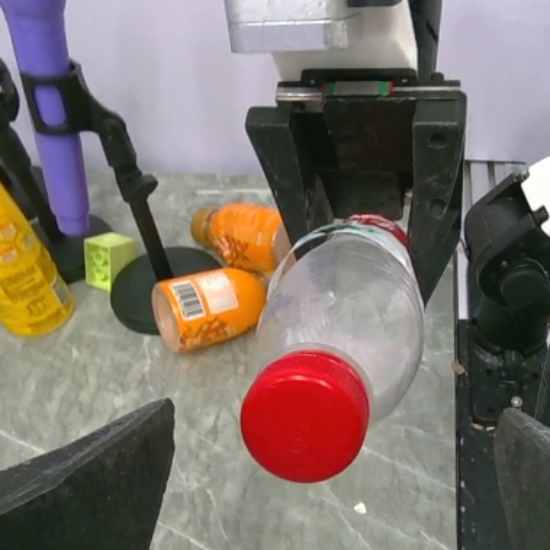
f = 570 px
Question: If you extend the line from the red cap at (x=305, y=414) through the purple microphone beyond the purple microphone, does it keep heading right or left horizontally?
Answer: left

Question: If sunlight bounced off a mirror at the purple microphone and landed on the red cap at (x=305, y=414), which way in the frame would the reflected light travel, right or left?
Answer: right

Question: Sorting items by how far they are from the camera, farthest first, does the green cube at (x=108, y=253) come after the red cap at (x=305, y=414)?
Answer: no

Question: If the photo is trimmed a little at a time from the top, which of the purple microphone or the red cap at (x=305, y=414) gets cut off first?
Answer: the purple microphone

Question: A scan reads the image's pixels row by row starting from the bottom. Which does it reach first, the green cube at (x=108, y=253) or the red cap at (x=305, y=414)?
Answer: the red cap

